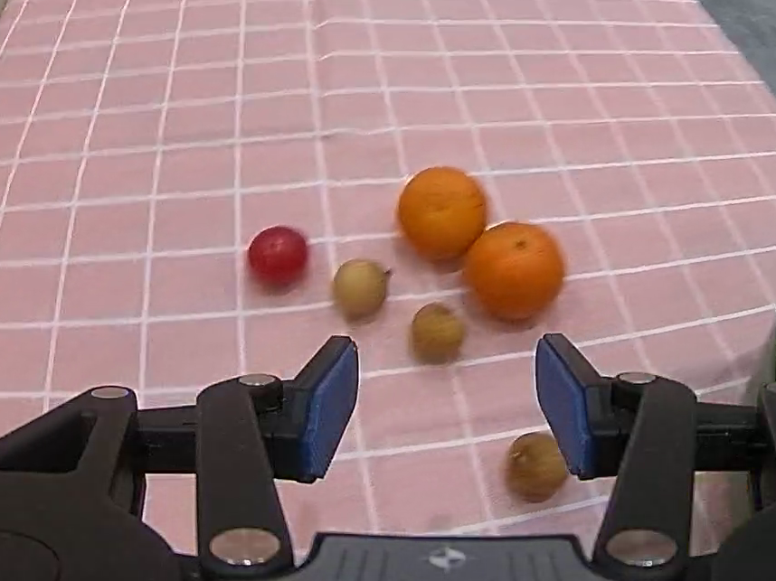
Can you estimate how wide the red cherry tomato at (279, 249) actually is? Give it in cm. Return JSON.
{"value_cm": 2.8}
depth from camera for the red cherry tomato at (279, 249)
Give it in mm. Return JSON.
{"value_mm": 305}
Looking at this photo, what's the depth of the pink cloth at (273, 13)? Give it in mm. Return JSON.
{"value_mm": 471}
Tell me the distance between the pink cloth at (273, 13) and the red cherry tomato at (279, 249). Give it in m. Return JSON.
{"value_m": 0.234}
